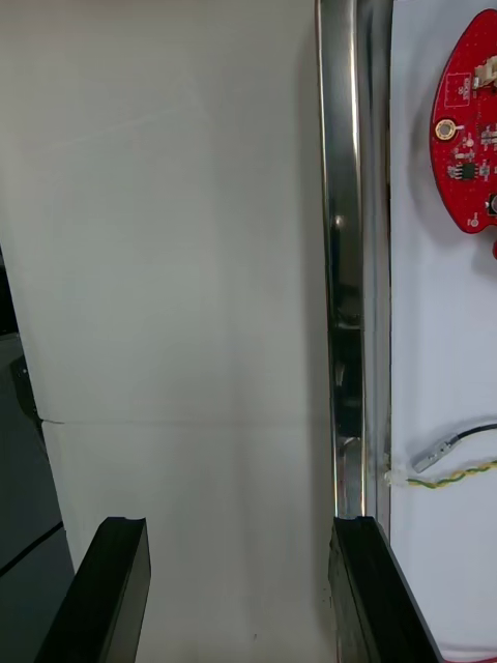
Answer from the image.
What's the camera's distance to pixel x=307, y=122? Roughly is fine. roughly 15 cm
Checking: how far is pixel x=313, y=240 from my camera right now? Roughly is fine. roughly 16 cm
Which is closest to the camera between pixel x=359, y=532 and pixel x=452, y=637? pixel x=359, y=532
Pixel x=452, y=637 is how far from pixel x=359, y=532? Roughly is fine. roughly 14 cm
